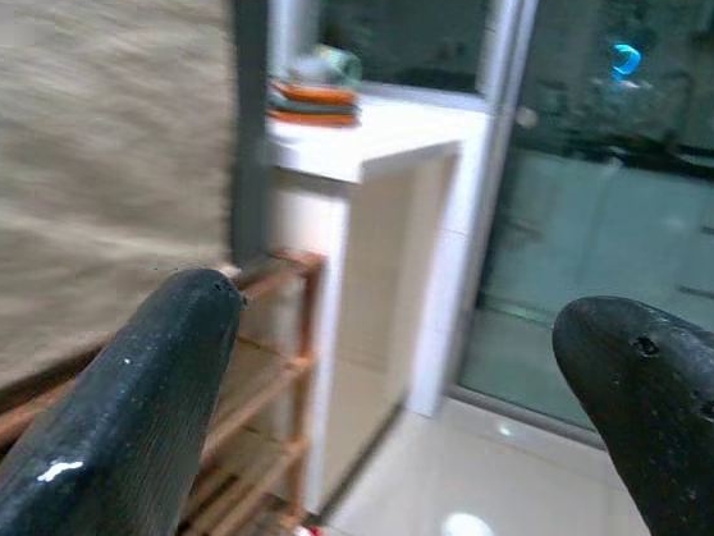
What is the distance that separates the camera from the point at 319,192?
780 mm

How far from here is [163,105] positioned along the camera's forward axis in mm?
453

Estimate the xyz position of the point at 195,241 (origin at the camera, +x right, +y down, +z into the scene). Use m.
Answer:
(-0.167, -0.028, 0.537)

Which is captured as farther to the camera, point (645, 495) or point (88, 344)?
point (88, 344)

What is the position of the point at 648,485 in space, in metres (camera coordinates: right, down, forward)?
(0.043, 0.032, 0.077)

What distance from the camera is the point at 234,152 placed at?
1.842ft

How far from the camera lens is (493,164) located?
3.947ft

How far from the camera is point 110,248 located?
44.0 cm

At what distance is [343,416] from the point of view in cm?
100.1

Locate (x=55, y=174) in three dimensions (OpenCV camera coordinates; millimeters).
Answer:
(-220, -68, 381)

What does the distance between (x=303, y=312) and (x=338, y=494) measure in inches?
20.90

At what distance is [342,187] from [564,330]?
680 mm

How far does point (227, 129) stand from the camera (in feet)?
1.764

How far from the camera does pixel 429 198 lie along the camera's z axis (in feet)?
3.605

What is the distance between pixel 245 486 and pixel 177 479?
2.848 feet

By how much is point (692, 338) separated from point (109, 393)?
77 mm

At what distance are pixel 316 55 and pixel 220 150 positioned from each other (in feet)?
2.022

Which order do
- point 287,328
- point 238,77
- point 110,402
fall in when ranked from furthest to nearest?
point 287,328, point 238,77, point 110,402

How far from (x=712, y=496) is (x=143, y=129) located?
46.2 centimetres

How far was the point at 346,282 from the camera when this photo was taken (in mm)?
832

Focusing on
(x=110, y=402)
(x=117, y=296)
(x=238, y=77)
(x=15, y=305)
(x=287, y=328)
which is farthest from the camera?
(x=287, y=328)

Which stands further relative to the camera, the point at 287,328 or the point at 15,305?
the point at 287,328

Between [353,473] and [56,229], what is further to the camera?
[353,473]
